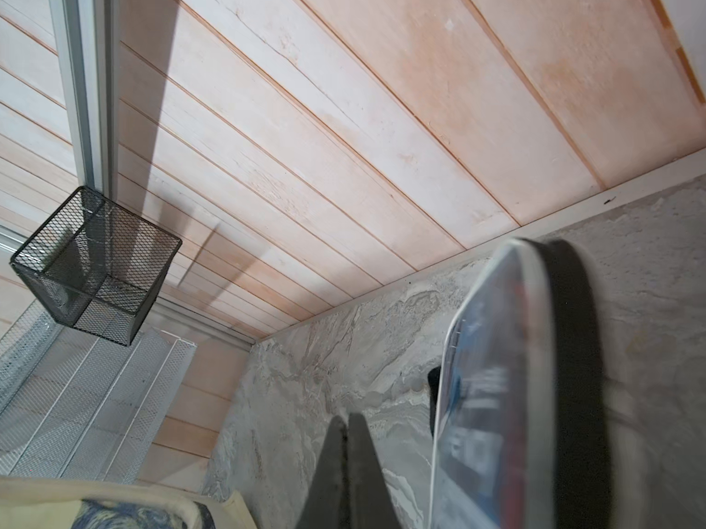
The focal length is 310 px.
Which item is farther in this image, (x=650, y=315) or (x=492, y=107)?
(x=492, y=107)

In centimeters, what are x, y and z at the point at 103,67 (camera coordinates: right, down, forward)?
(-21.2, -15.7, 25.8)

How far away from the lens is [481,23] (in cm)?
19.3

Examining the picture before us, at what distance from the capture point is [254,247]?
50.6cm

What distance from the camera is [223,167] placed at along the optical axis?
0.382 meters

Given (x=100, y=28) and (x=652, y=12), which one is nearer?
(x=652, y=12)

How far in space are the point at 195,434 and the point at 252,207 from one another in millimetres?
589

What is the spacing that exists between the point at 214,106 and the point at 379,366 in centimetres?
32.4

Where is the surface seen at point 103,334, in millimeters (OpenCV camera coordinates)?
(-495, 129, 615)

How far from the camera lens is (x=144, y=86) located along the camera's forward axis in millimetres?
313

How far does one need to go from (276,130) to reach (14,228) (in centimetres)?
76.5

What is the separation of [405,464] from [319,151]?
0.290 meters

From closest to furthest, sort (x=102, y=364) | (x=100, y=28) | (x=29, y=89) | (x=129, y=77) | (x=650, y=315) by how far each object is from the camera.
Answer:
(x=650, y=315)
(x=100, y=28)
(x=129, y=77)
(x=29, y=89)
(x=102, y=364)

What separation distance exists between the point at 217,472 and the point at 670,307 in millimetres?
788

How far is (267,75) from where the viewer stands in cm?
26.8

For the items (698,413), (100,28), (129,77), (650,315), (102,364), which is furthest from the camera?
(102,364)

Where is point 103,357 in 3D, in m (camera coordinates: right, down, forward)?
(-0.536, 0.186, 0.666)

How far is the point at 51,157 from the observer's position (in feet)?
1.522

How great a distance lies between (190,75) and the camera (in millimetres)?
291

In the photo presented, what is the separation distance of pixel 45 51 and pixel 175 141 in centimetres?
14.4

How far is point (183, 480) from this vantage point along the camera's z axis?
696 millimetres

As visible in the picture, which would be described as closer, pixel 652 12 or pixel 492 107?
pixel 652 12

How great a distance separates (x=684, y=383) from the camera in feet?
0.517
